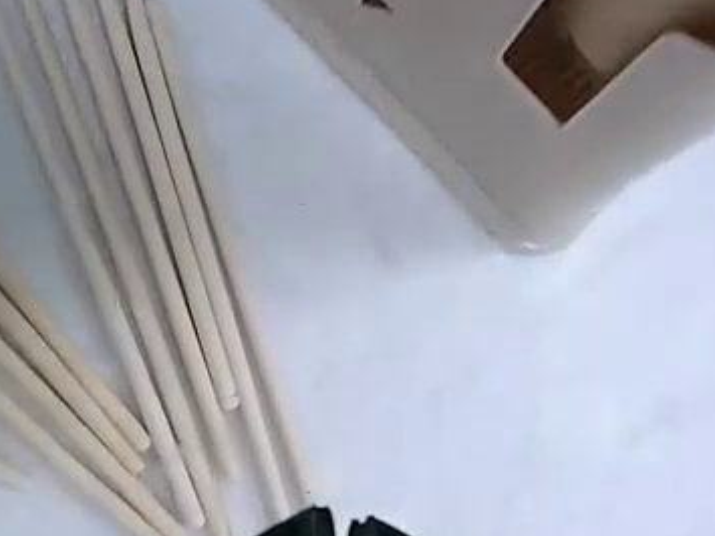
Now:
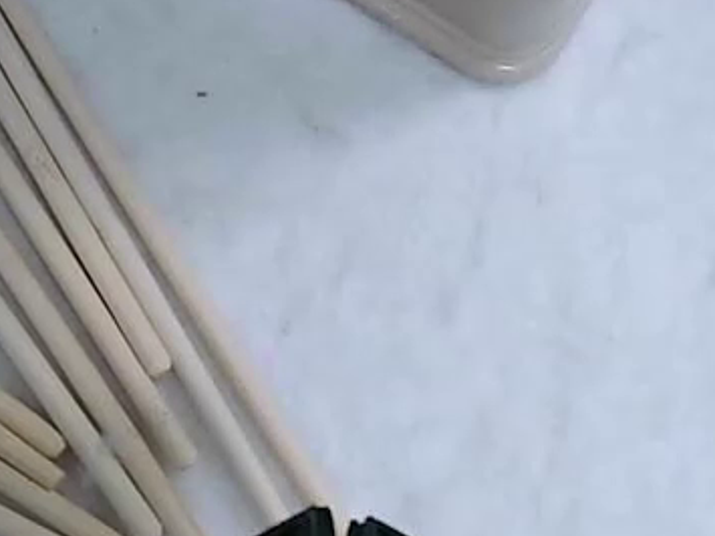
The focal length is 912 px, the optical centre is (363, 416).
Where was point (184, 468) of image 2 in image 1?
[230, 482]
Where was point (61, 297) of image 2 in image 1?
[169, 333]
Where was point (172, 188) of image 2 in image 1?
[267, 272]
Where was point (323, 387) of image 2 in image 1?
[341, 444]
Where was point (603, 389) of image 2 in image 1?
[539, 493]
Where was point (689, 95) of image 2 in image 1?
[656, 290]
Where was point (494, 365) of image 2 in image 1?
[466, 457]
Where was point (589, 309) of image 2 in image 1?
[544, 431]
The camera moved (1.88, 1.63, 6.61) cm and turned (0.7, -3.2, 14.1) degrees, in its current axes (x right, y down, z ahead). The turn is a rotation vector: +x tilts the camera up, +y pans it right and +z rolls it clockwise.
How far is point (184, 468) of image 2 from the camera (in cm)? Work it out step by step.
Match in image 1: (230, 482)
Lens distortion: small
Corrected for the turn = (230, 482) rotated by (-0.7, 3.2, -14.1) degrees = (302, 517)
Disparity in x = 302 - 184 = 118 px
Pixels from centre = 302 - 363 = -61 px
Depth = (focal length * move right - pixels from centre * move ahead) / disparity = (912 * 1.88 - (-61) * 6.61) / 118 = (1714.56 - (-403.21)) / 118 = 2117.77 / 118 = 17.9 cm
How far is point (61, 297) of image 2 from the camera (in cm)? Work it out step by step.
Match in image 1: (169, 333)
Lens distortion: small
Corrected for the turn = (169, 333) rotated by (-0.7, 3.2, -14.1) degrees = (209, 388)
Disparity in x = 209 - 61 = 148 px
Pixels from centre = 209 - 363 = -154 px
Depth = (focal length * move right - pixels from centre * move ahead) / disparity = (912 * 1.88 - (-154) * 6.61) / 148 = (1714.56 - (-1017.94)) / 148 = 2732.5 / 148 = 18.5 cm
